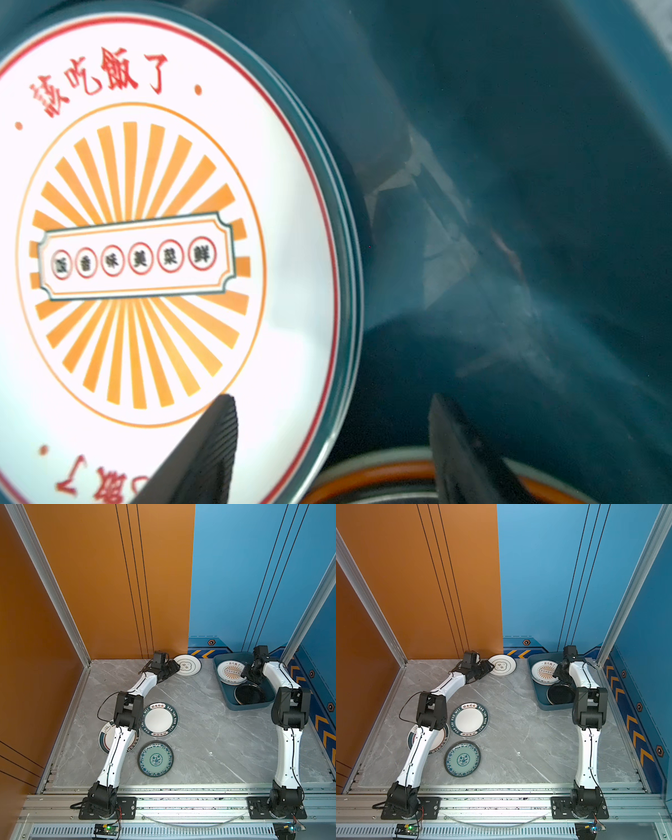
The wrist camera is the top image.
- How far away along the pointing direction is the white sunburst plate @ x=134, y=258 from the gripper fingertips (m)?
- roughly 0.048 meters
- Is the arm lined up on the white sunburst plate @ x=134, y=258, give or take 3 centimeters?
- no
